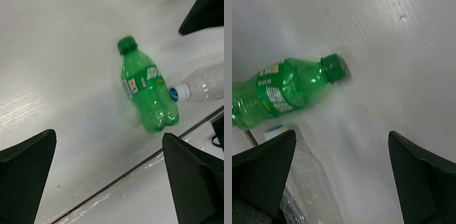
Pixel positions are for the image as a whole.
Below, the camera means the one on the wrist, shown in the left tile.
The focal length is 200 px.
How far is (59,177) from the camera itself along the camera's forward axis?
0.317 m

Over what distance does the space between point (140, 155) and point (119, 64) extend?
0.164 metres

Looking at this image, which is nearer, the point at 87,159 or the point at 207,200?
the point at 207,200

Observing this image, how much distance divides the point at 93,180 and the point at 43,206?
0.086m

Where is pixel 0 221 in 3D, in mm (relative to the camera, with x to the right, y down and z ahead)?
(-47, 46, 83)

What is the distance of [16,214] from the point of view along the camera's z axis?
95mm

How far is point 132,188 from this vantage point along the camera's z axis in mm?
346

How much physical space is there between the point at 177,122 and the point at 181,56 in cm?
14.6

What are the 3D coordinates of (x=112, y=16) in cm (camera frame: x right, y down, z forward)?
(0.1, -16.3, 33.5)

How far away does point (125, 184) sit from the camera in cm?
34.3

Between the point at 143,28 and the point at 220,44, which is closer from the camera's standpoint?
the point at 143,28

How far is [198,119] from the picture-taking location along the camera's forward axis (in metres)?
0.382

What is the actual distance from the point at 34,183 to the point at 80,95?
0.219 metres

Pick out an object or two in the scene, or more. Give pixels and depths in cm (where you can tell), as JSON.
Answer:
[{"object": "clear bottle", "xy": [221, 81]}, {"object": "green bottle", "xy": [149, 99], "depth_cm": 29.6}, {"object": "white table", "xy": [31, 67], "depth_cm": 30.3}]

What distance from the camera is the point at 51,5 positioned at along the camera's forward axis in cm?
30.9

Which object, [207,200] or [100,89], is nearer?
[207,200]

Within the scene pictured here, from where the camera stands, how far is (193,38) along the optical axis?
0.376m

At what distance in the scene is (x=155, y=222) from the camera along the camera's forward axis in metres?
0.360
